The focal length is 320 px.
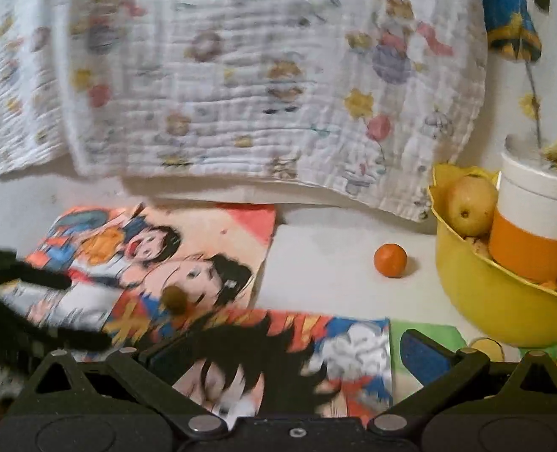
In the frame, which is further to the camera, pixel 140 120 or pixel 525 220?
pixel 140 120

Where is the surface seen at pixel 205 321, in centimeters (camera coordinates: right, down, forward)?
(-6.8, 8.6, 27.7)

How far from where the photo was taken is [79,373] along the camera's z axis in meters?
0.060

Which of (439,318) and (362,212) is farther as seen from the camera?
(362,212)

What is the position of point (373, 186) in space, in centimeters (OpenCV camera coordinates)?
(9.9, -4.3, 32.2)

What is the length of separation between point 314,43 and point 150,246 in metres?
0.304

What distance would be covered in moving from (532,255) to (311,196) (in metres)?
0.251

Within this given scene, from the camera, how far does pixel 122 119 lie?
0.323m

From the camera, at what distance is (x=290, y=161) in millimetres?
335

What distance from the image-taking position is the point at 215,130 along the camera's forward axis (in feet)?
1.099

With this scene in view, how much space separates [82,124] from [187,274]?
0.728ft

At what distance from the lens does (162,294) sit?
0.287m

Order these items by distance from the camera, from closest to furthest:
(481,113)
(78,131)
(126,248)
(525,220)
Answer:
(525,220), (481,113), (78,131), (126,248)

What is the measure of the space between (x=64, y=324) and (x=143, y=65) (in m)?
0.293

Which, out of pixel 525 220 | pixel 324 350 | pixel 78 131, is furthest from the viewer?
pixel 78 131

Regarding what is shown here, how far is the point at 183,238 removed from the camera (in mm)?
393

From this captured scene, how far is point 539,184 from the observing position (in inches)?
6.59

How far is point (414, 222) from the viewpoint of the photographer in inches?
14.30

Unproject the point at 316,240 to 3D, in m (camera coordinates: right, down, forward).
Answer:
(0.045, 0.017, 0.373)

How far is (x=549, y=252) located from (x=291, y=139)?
0.869 feet

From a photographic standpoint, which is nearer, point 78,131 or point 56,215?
point 78,131

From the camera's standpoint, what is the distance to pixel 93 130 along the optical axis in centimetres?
31.6

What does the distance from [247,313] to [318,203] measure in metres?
0.167
